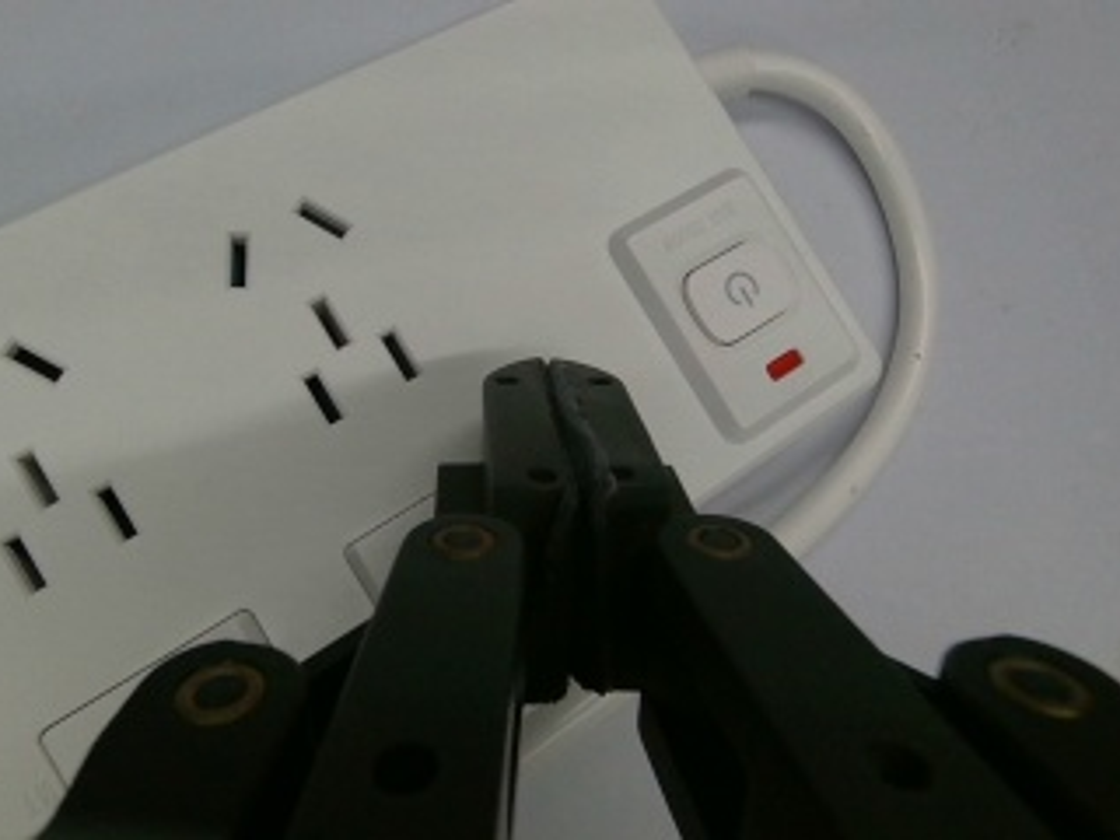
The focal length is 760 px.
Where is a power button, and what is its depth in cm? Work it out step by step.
Pixel: (736, 288)
Opposite edges: (719, 258), (761, 327)
Apparent span = √((761 − 719)² + (327 − 258)²) = 81 px
Physical span ≈ 1.3 cm
Distance = focal length × physical span ÷ apparent span = 760 × 1.3 ÷ 81 = 12.2 cm
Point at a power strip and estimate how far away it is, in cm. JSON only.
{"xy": [110, 428], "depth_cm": 10.3}
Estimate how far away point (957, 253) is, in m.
0.161
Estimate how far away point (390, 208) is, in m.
0.115
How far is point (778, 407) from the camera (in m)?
0.119
